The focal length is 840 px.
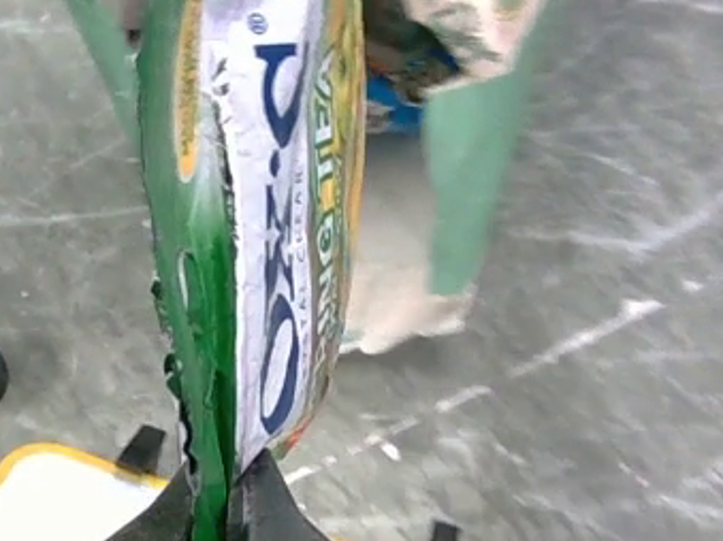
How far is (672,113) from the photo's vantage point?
1.782ft

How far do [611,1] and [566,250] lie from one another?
0.19 metres

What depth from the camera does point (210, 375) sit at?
0.11 m

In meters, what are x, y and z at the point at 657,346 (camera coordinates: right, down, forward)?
(0.160, 0.042, 0.473)

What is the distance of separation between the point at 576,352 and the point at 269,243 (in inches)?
14.39

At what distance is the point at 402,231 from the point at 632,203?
0.14 meters

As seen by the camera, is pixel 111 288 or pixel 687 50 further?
pixel 687 50

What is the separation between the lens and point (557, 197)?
0.51m

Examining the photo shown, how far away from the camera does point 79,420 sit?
0.41 meters

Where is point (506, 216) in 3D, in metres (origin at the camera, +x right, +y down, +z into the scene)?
(0.081, -0.030, 0.494)

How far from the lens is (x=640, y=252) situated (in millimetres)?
497

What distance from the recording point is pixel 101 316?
1.411 feet

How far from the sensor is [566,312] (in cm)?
47.3

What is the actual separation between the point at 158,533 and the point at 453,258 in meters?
0.28

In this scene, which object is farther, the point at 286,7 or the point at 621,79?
the point at 621,79

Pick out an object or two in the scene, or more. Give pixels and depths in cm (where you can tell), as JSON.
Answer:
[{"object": "bag", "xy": [491, 84], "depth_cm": 31.6}, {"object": "packet", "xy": [263, 171]}]

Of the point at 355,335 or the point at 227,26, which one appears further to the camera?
the point at 355,335

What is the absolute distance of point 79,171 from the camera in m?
0.47
